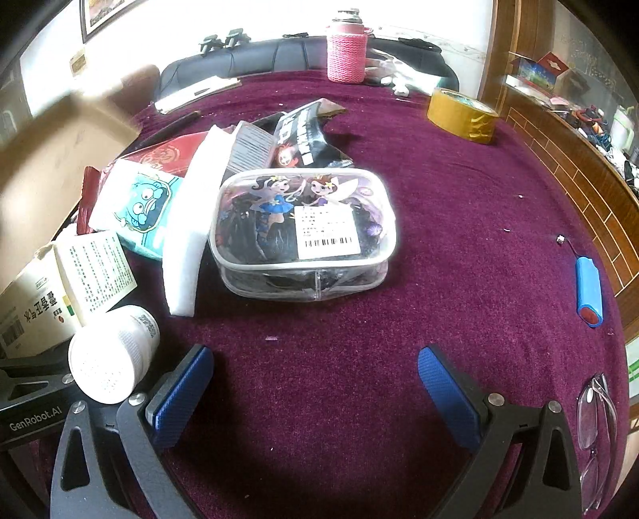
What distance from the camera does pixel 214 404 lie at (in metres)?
0.100

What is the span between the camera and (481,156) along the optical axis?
0.755 feet

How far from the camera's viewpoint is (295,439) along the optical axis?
9.2 centimetres

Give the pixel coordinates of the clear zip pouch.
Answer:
(303, 231)

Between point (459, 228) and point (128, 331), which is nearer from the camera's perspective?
point (128, 331)

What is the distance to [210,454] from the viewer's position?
0.280 feet

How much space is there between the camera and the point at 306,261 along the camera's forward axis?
0.380ft

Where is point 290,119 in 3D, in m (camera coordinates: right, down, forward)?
(-0.022, -0.138, 0.187)

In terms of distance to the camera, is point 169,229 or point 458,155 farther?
point 458,155

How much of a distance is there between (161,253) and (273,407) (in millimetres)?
110

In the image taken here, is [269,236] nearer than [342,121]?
Yes

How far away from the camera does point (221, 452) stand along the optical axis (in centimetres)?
8.6

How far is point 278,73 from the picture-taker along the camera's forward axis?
0.454 m

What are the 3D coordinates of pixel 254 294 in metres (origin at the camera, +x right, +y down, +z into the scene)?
(-0.032, 0.011, 0.130)

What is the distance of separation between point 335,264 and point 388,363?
55 mm

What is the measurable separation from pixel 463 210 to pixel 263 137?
6.63 inches

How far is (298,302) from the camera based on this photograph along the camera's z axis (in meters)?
0.130

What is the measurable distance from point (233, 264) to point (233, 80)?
59.6cm
